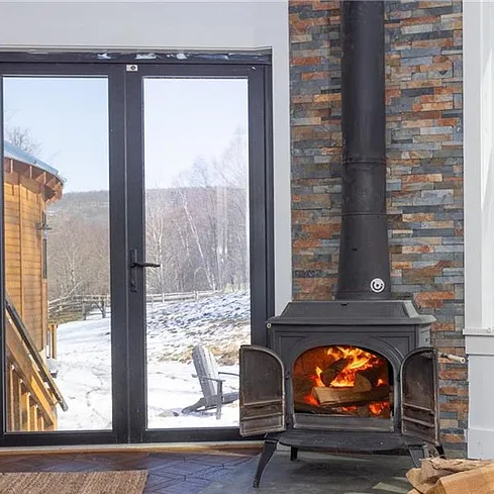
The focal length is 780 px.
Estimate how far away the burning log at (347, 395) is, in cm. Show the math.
Opposite edges: (315, 397), (389, 395)
Actual size: about 31.8 cm
Size in the image = sqrt((389 - 315)^2 + (397 - 395)^2) = 74 px
Distance from the camera = focal length * actual size / size in the image = 780 * 31.8 / 74 = 335.2 cm
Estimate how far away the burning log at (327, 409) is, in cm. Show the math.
Opposite edges: (294, 407), (353, 410)
Actual size: about 25.5 cm
Size in the image = sqrt((353 - 294)^2 + (410 - 407)^2) = 59 px
Distance from the camera = focal length * actual size / size in the image = 780 * 25.5 / 59 = 337.1 cm
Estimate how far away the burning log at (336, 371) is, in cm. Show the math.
Opposite edges: (349, 357), (323, 385)
Actual size: about 16.3 cm
Size in the image = sqrt((349 - 323)^2 + (385 - 357)^2) = 38 px
Distance from the camera = focal length * actual size / size in the image = 780 * 16.3 / 38 = 334.6 cm
